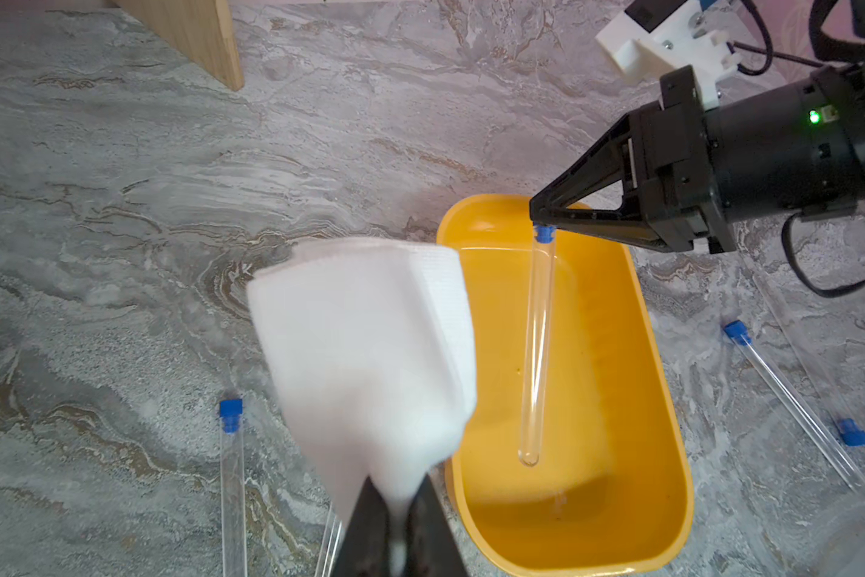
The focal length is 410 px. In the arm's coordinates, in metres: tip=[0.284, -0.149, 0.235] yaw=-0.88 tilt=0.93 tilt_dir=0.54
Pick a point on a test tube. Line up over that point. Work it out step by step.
Test tube: pixel (536, 356)
Going straight down, the gripper lands at: (398, 491)
Gap right in the image ≈ 0.160 m
Gap up in the image ≈ 0.083 m
Image right, in the arm's axes = (cos(yaw), sin(yaw)) = (cos(-0.88), sin(-0.88)) = (0.637, -0.771)
Image up, in the arm's axes = (-sin(yaw), cos(yaw)) = (0.771, 0.637)
Move = gap right × image right + gap up × image up = 0.160 × (0.637, -0.771) + 0.083 × (0.771, 0.637) = (0.166, -0.070) m
New position = tip + move = (0.284, -0.149) + (0.166, -0.070) = (0.450, -0.219) m
Distance to move = √(0.166² + (-0.070)²) = 0.180 m
Lined up already (within 0.02 m)? 0.180 ≥ 0.02, so no
